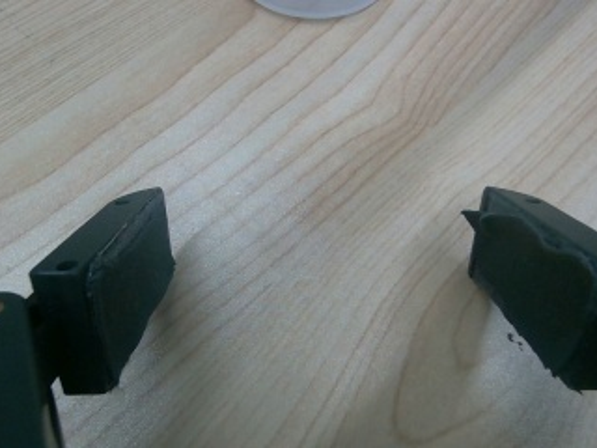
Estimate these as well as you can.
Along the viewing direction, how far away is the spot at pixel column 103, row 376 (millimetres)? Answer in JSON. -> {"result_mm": 65}
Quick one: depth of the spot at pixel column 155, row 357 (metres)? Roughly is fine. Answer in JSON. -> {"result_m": 0.10}
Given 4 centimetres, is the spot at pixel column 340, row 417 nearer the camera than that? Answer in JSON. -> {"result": false}
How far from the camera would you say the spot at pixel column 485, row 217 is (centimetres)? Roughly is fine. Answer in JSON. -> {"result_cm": 9}
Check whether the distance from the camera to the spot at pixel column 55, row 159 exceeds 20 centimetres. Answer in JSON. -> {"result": false}
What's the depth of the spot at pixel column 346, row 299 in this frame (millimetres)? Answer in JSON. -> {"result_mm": 102}
